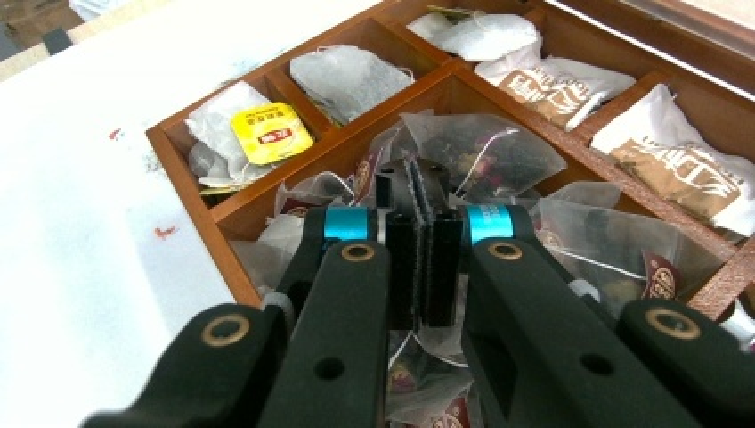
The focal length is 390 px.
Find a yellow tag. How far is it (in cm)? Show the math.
Position in the image: (273, 138)
Opposite edges: (243, 145), (297, 118)
Apparent size = sqrt((297 - 243)^2 + (145 - 118)^2) = 60 px
True size: about 2.6 cm
Depth = focal length * true size / apparent size = 390 * 2.6 / 60 = 16.9 cm
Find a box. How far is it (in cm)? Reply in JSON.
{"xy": [449, 90], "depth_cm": 17.3}
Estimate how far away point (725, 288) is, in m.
0.113
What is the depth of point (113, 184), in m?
0.232
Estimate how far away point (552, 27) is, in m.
0.186
